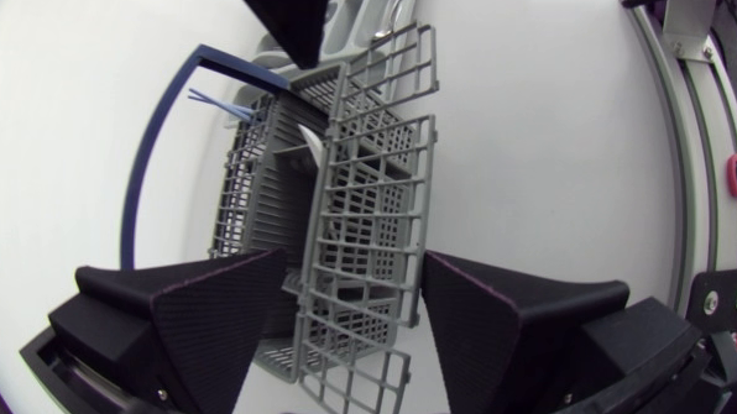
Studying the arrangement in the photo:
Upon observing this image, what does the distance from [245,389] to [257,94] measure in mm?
530

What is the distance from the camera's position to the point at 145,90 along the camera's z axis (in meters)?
0.51

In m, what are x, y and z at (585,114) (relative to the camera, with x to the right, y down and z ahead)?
(0.180, -0.072, 0.171)

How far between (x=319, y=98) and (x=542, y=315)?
236mm

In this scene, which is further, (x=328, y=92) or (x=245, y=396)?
(x=245, y=396)

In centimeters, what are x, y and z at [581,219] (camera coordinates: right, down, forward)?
(15.8, 1.3, 16.5)

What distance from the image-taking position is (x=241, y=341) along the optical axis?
7.1 centimetres

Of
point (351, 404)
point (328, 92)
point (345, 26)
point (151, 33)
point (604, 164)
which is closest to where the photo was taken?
point (604, 164)

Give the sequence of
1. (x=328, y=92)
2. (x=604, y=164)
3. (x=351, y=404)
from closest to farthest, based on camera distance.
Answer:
(x=604, y=164) < (x=328, y=92) < (x=351, y=404)

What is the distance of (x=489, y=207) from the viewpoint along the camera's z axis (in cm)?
21.3

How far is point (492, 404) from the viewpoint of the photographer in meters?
0.04

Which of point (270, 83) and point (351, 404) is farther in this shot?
point (351, 404)

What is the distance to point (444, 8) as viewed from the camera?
279 mm

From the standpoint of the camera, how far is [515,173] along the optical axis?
0.20 m

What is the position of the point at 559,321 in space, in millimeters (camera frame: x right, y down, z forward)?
(32, 20, 37)

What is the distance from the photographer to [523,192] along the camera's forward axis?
198mm

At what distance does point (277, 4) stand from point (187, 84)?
73.0 cm

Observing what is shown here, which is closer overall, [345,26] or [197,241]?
[345,26]

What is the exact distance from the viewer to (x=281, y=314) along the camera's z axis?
21.7cm

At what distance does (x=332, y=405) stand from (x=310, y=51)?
13.20 inches

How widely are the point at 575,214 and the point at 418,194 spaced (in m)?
0.14

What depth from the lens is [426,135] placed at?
263mm

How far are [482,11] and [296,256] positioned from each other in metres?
0.33
